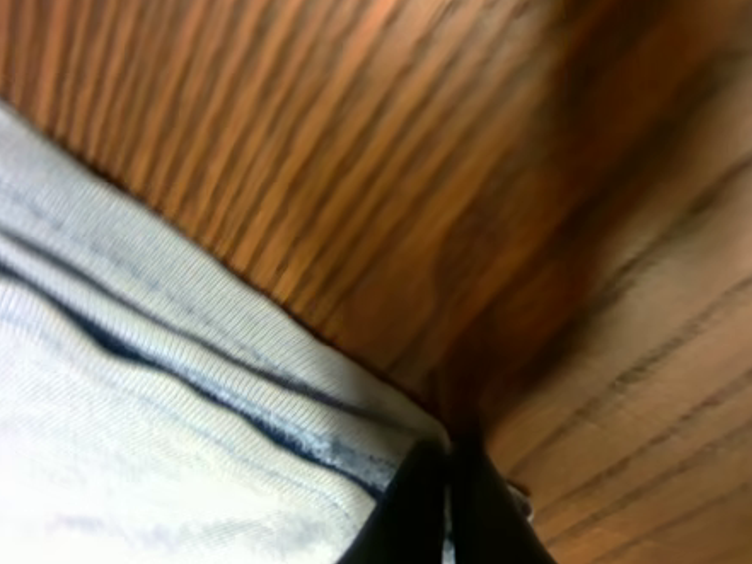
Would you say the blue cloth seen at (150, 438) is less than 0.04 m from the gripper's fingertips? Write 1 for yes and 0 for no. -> 0
